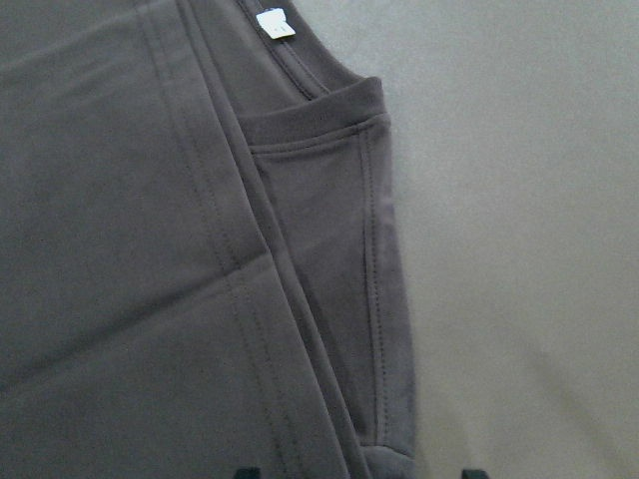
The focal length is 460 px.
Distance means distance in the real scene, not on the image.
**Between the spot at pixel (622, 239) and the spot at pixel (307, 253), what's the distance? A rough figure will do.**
0.12 m

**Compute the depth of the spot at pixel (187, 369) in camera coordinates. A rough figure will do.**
0.18 m

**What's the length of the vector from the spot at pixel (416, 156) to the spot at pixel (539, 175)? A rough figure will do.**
0.05 m

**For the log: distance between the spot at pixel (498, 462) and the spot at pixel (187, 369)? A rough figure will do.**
0.12 m

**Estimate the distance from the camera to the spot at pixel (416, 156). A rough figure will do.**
0.20 m

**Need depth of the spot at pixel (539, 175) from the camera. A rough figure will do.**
0.19 m

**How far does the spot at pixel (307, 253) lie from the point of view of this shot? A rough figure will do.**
0.19 m

